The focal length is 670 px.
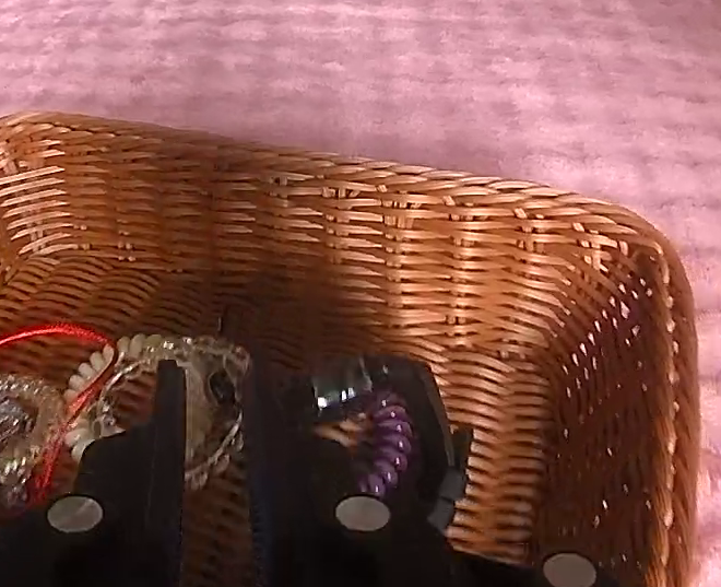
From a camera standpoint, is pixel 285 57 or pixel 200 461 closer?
pixel 200 461

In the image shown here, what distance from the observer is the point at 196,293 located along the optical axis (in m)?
0.27

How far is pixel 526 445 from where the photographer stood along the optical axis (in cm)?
22.7

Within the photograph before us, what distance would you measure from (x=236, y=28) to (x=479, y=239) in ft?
0.88

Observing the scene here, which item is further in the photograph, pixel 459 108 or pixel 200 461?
pixel 459 108

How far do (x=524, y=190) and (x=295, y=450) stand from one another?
16.1 centimetres

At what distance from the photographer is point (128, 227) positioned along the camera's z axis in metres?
0.27

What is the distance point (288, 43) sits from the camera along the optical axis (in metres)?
0.40

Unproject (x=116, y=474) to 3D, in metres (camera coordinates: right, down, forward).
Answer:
(-0.032, 0.026, 0.086)

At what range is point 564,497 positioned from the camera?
205 millimetres

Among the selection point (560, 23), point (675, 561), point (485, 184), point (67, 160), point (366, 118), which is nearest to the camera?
point (675, 561)

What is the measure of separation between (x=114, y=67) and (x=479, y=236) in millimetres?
276

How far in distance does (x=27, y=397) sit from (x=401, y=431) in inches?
4.91

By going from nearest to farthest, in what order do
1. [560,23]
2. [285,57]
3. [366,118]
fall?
[366,118], [285,57], [560,23]

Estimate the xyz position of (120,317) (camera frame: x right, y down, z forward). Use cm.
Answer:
(-9.3, 1.0, 25.1)

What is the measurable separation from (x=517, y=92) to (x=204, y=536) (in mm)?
293

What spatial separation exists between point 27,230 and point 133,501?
9.13 inches

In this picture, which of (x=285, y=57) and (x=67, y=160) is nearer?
(x=67, y=160)

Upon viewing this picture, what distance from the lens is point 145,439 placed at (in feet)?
0.30

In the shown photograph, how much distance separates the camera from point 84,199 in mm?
270

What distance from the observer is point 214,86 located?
0.37 meters

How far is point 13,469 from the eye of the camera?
0.19m

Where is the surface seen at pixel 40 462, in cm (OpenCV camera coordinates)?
(-9.8, 5.6, 19.2)
